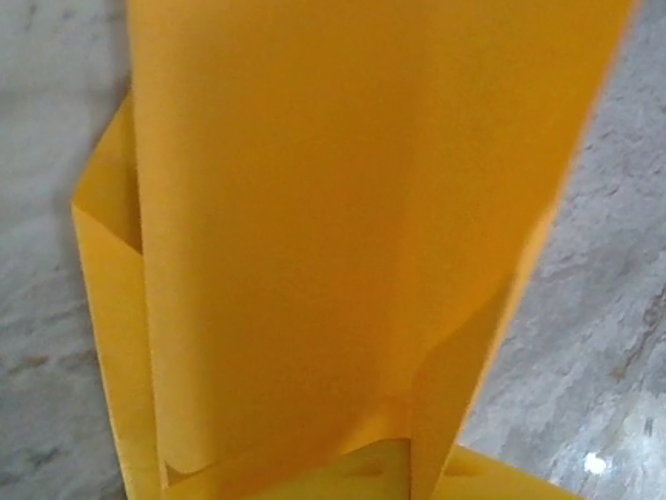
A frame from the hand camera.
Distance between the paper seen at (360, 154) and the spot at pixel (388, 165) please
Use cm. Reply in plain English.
The distance from the paper seen at (360, 154) to the spot at pixel (388, 165) is 0.5 cm.

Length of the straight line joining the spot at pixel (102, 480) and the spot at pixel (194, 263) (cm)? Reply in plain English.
Straight-line distance, the spot at pixel (102, 480) to the spot at pixel (194, 263): 2.7 cm.

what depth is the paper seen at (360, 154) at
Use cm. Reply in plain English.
Looking through the camera, the paper seen at (360, 154) is about 9.0 cm away.

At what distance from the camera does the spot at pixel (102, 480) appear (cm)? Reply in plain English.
The z-distance from the camera to the spot at pixel (102, 480) is 7.4 cm.

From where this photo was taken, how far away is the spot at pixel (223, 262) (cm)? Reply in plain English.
From the viewpoint of this photo, the spot at pixel (223, 262) is 7.8 cm away.

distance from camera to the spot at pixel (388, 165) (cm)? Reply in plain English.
The spot at pixel (388, 165) is at a depth of 9.3 cm.

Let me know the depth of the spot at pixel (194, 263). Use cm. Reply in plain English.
The spot at pixel (194, 263) sits 7.6 cm from the camera.

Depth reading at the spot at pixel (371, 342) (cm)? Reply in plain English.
From the viewpoint of this photo, the spot at pixel (371, 342) is 9.4 cm away.

